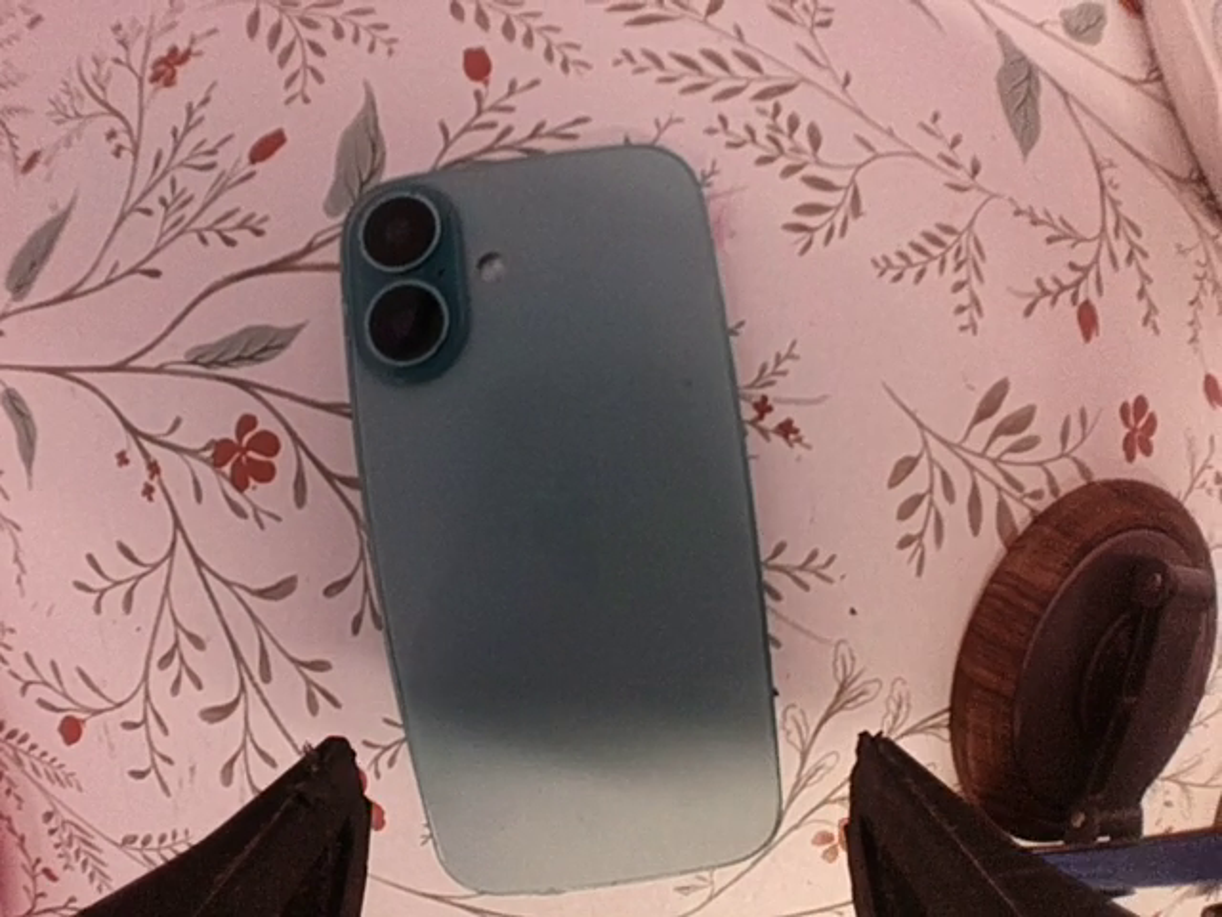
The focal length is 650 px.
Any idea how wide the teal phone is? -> approximately 3 inches
